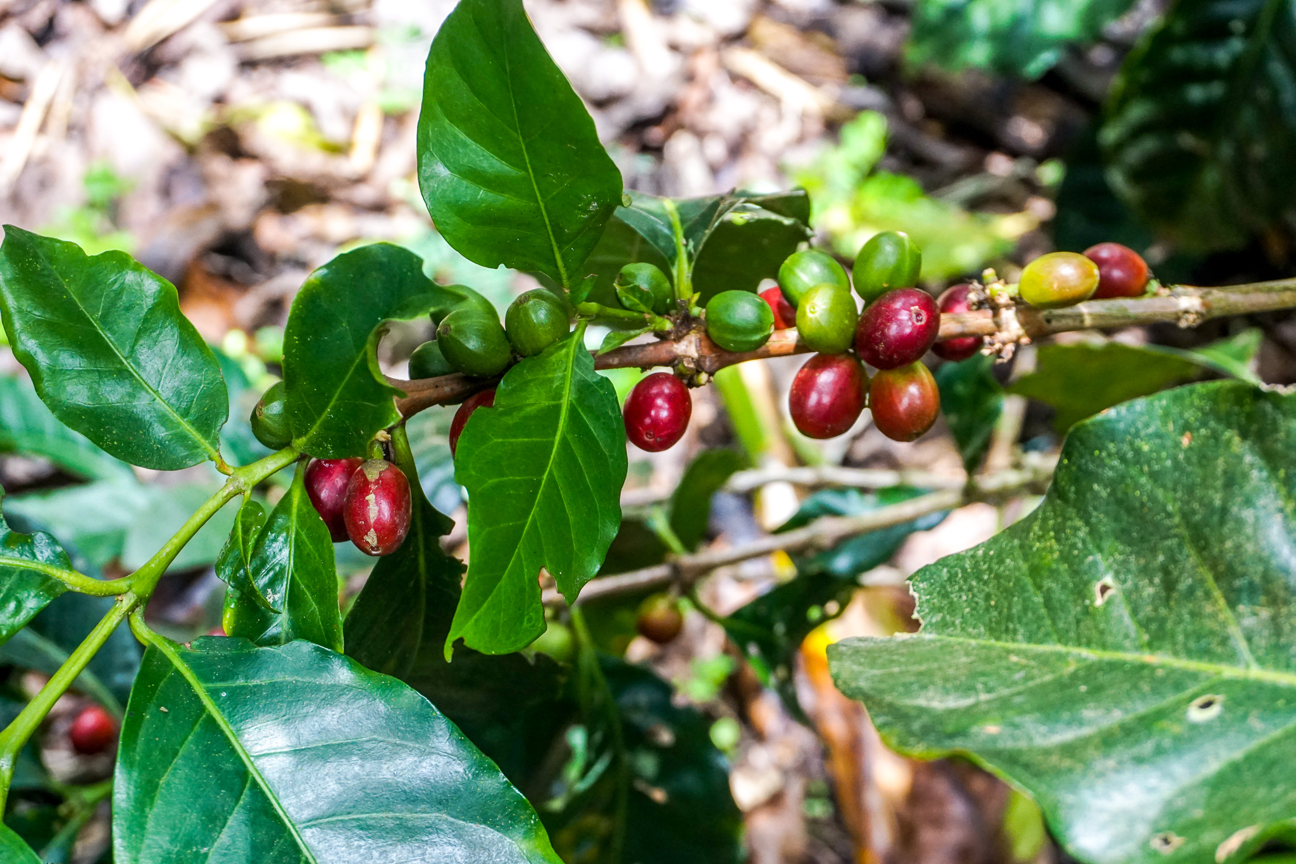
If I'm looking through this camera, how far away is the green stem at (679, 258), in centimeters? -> 19.4 centimeters.
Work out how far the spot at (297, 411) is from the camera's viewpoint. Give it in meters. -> It's 0.164 meters away.
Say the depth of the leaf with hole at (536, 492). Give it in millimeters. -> Close to 166 millimeters.
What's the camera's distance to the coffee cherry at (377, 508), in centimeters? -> Depth: 16.5 centimeters.
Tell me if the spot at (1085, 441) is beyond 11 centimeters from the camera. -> yes
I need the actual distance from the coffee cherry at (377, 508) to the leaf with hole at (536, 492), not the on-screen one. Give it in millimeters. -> 25 millimeters
